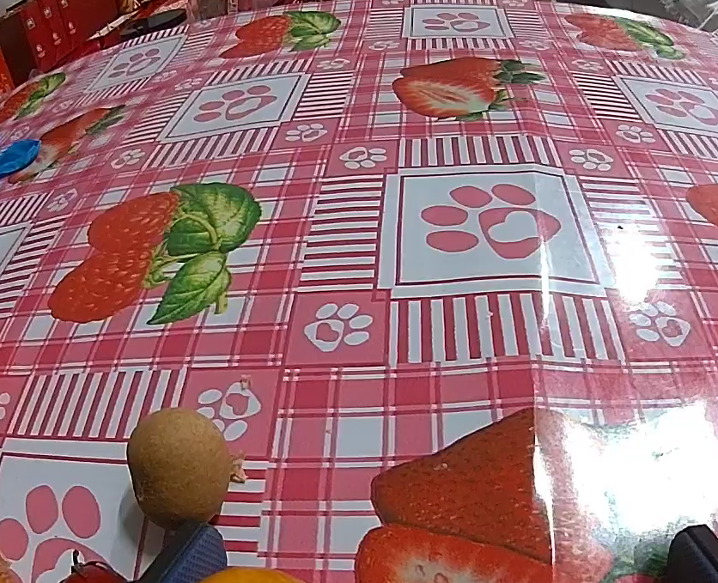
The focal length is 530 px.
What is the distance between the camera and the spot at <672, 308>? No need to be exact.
14 cm, roughly.
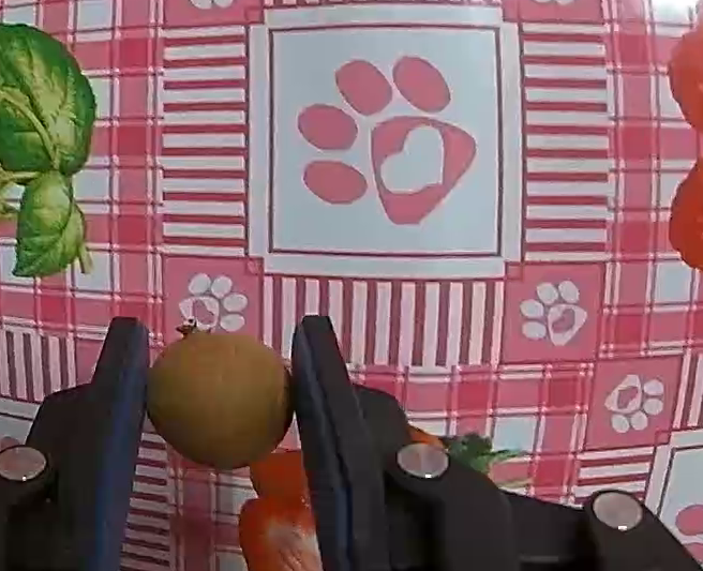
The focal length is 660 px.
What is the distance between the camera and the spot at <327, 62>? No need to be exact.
18 cm, roughly.
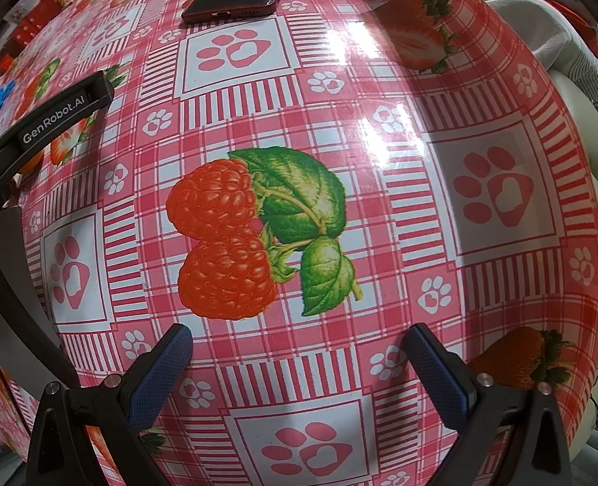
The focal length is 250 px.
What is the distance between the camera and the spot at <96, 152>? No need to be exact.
14 cm, roughly.
